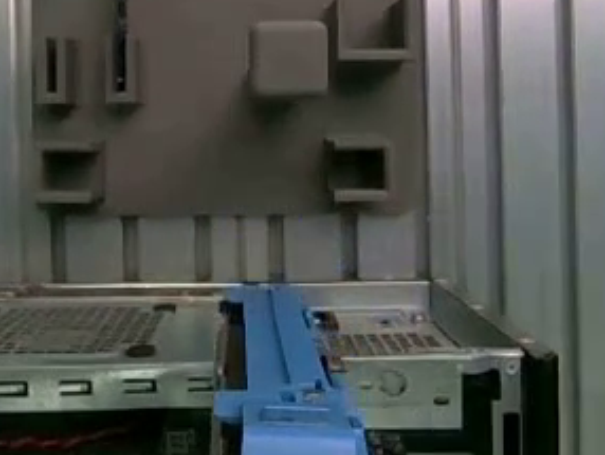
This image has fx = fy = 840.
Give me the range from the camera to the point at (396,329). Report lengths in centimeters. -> 39 centimeters.
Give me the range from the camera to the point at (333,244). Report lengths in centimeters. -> 46 centimeters.
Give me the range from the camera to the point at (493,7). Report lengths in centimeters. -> 46 centimeters.
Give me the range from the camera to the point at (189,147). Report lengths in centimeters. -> 44 centimeters.
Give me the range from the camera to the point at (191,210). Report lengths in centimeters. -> 45 centimeters.
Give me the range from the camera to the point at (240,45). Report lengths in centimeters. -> 44 centimeters.
